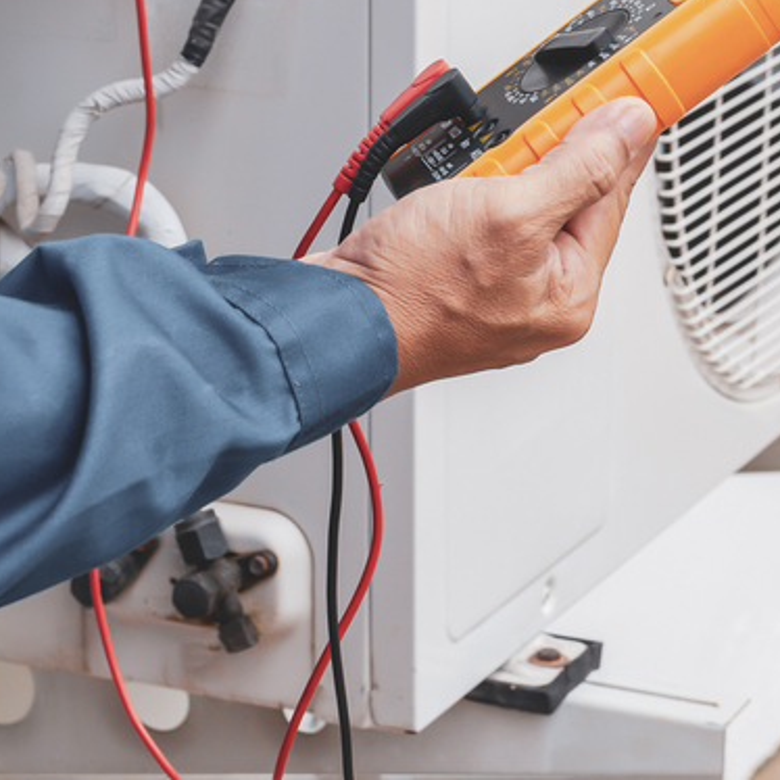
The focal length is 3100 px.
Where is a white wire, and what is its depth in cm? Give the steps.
Pixel: (82, 130)
Endpoints: (19, 217), (178, 57)
Apparent size = sqrt((178 - 19)^2 + (217 - 57)^2) = 226 px
Real size ≈ 11.1 cm
Distance from the camera = focal length * real size / apparent size = 3100 * 11.1 / 226 = 152.3 cm
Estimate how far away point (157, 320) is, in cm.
126.6
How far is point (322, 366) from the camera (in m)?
1.292
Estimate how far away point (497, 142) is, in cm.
145.9
